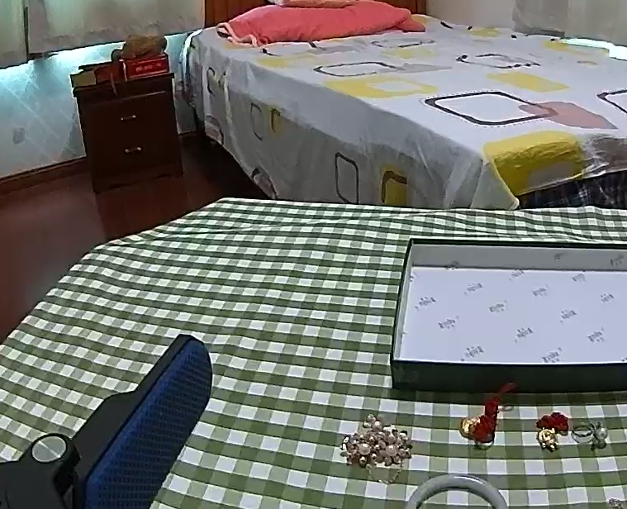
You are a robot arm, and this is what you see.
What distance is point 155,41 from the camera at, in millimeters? About 2138 millimeters.
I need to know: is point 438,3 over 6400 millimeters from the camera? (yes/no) No.
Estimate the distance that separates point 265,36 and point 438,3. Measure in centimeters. About 131 centimeters.
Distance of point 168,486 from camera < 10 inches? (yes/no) No.
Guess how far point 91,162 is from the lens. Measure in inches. About 85 inches.
